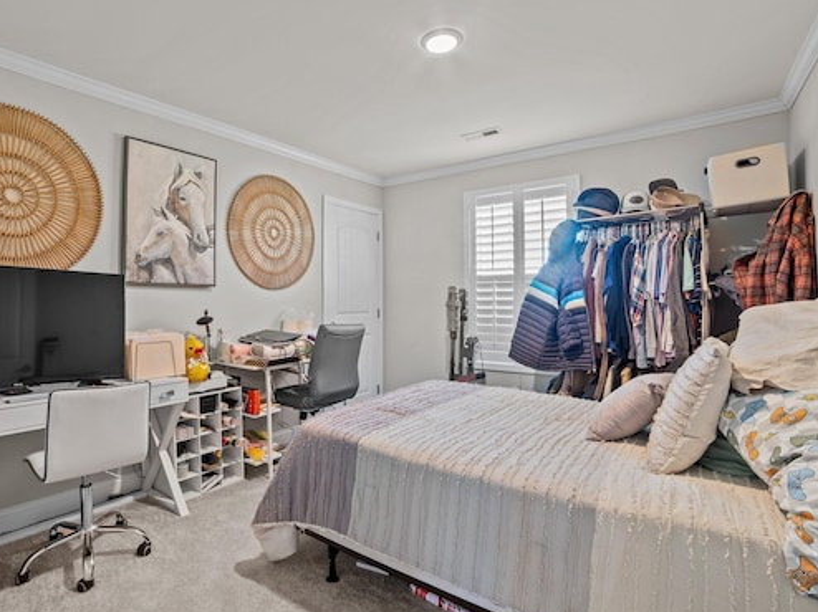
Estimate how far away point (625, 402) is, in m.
1.877
